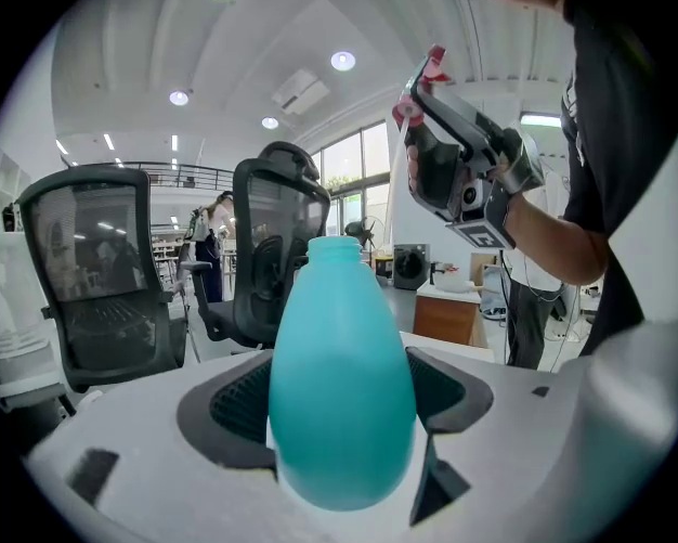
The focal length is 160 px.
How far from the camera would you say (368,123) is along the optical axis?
3.568 metres

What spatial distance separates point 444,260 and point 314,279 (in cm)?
367.4

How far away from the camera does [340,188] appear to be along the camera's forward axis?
15.041 ft

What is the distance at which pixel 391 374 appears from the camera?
0.073 meters

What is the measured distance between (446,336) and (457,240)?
2728mm

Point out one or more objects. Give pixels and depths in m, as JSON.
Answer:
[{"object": "bottle", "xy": [340, 374], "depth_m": 0.069}]

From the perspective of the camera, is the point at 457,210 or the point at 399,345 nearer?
the point at 399,345

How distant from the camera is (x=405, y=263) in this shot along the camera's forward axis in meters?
2.903

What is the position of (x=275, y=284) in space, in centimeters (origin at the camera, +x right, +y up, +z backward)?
(-25.2, -5.2, -62.3)

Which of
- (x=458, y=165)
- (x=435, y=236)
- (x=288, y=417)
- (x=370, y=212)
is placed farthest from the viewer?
(x=370, y=212)

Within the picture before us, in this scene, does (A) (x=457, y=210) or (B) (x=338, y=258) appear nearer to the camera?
(B) (x=338, y=258)

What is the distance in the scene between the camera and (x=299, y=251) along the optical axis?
745 mm

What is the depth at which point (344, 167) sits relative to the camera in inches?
172.90

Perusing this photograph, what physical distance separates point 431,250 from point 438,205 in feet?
11.662

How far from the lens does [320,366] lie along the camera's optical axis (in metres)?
0.072

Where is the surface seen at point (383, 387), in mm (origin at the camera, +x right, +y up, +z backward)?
(22, -57, -69)

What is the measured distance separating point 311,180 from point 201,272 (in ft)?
1.906

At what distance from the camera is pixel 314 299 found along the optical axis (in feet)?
0.294
